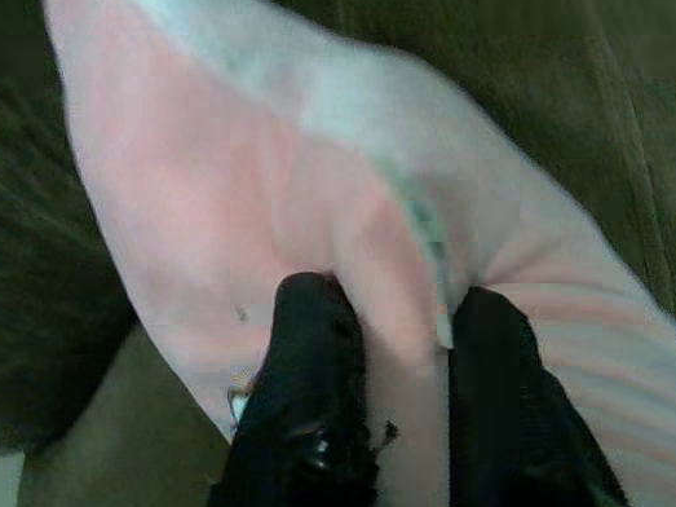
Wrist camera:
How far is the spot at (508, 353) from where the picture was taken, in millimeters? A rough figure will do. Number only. 68
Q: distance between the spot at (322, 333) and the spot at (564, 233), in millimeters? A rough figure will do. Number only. 65
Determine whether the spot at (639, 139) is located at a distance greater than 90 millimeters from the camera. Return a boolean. True
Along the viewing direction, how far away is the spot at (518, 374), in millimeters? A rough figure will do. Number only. 65
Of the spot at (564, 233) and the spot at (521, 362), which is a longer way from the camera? spot at (564, 233)
